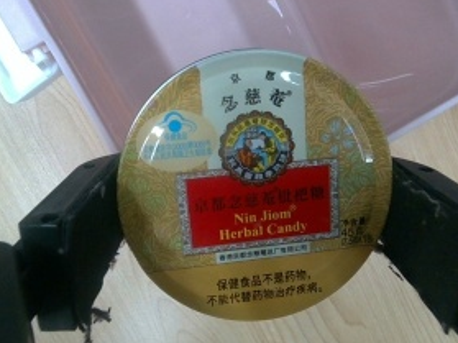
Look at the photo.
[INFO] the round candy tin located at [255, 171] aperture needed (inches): 2.5
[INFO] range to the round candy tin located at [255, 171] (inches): 3.2
